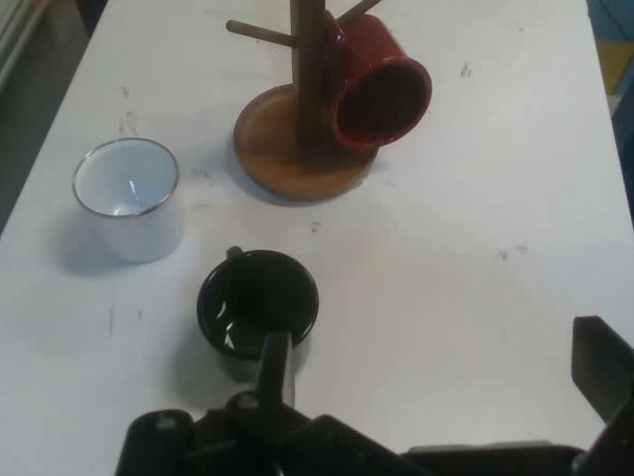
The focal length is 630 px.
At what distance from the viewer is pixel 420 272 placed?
58.0 cm

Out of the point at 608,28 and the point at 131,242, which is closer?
the point at 131,242

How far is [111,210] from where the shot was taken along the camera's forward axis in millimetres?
564

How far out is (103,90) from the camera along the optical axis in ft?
2.258

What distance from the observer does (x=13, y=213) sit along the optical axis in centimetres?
60.3

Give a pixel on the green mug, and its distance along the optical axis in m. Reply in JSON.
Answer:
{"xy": [257, 303], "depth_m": 0.517}

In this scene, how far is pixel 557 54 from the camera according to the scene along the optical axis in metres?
0.744

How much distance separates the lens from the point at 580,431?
0.507 meters

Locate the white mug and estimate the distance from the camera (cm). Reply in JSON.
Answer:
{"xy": [128, 193], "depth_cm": 57.3}

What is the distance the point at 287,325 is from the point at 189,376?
9.4 cm

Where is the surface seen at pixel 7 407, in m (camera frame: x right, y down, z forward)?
(-0.243, 0.133, 0.503)

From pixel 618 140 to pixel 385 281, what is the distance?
32.81 inches

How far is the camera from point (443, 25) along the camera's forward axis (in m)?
0.764

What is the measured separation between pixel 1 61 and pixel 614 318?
0.701 m

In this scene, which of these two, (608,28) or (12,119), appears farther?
(608,28)

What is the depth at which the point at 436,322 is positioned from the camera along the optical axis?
555mm

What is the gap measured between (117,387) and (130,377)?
1.2 centimetres

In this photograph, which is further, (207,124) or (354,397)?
(207,124)

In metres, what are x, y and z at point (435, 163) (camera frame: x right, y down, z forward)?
(0.121, -0.076, 0.650)
